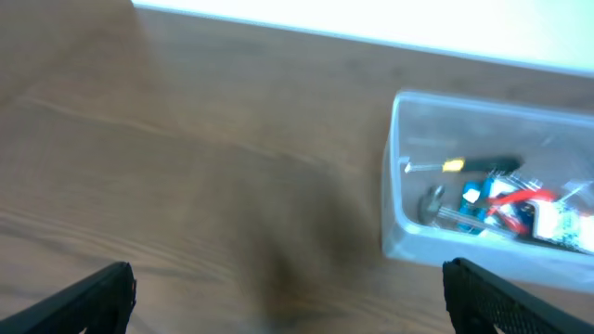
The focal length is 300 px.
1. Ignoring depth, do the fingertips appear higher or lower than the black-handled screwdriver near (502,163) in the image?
lower
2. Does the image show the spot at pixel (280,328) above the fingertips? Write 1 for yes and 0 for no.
0
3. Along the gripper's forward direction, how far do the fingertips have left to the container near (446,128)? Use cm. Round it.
32
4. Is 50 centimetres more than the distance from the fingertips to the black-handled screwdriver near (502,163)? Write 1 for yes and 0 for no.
1
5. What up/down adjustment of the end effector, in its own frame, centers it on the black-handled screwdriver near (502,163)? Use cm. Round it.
down 10
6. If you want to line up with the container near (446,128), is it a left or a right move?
right
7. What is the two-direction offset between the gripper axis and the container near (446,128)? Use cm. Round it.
right 20, then down 6
